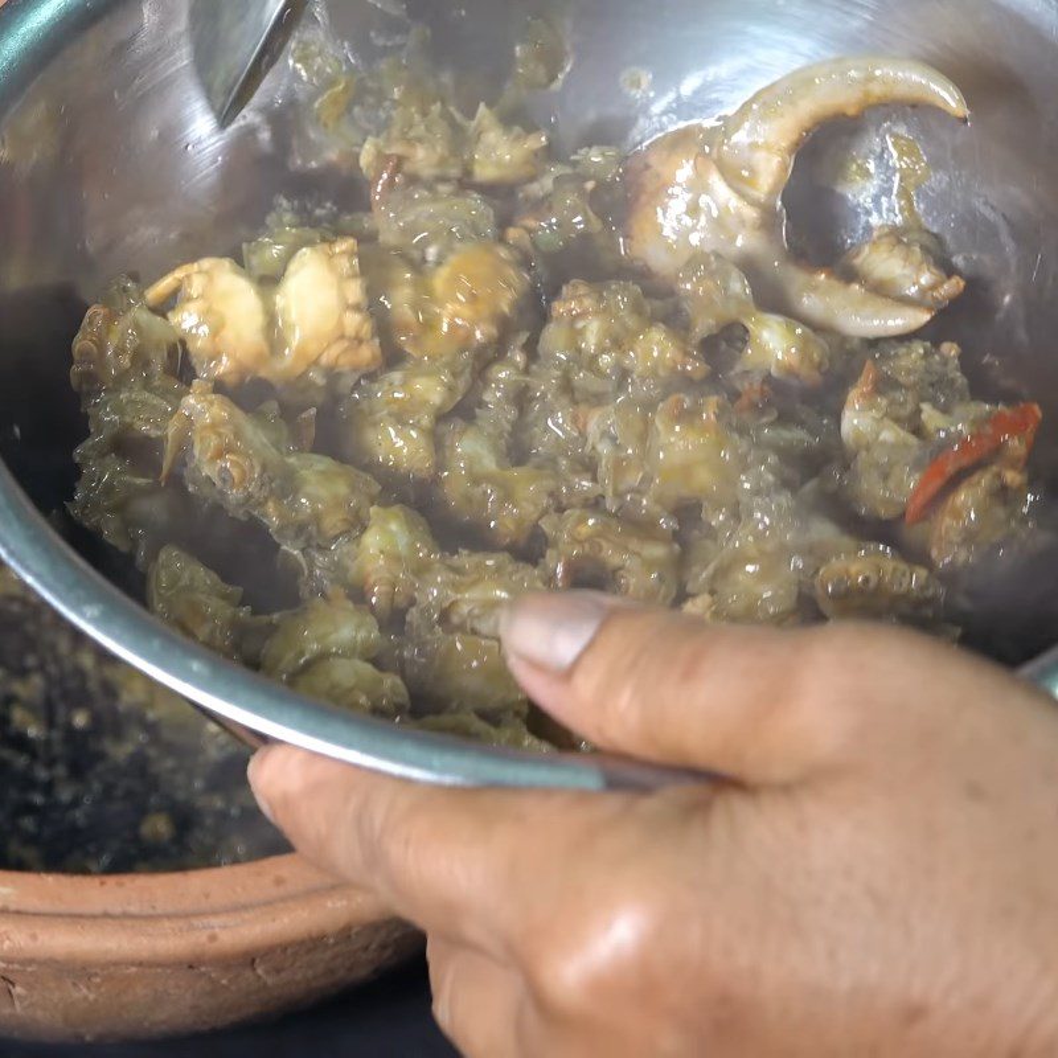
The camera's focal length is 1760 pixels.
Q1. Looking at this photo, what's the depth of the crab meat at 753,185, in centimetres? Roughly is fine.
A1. About 40 cm.

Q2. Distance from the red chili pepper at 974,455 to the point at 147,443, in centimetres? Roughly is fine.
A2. Straight line: 17 cm.

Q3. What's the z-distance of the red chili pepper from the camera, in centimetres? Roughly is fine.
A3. Estimated at 35 cm.

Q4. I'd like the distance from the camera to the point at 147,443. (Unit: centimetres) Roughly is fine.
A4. About 36 cm from the camera.

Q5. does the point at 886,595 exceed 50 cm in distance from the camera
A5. no

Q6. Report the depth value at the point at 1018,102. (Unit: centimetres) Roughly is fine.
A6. Somewhere near 38 cm.

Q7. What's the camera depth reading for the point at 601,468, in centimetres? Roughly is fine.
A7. Looks like 36 cm.

